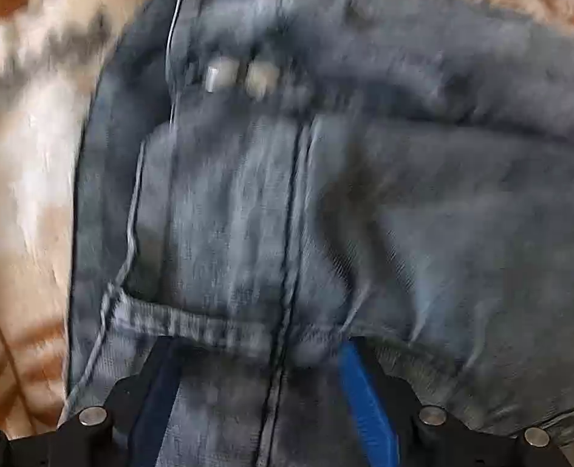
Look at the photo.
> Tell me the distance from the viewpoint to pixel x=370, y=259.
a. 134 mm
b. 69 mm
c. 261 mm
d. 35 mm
a
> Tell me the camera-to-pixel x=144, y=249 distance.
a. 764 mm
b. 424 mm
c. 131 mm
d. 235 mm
c
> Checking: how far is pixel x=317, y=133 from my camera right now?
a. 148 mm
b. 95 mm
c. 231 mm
a
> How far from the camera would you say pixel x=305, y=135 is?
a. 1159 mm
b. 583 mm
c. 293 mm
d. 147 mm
d
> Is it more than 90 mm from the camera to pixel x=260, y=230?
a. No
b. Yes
b
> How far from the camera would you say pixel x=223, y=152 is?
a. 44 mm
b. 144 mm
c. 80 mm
b
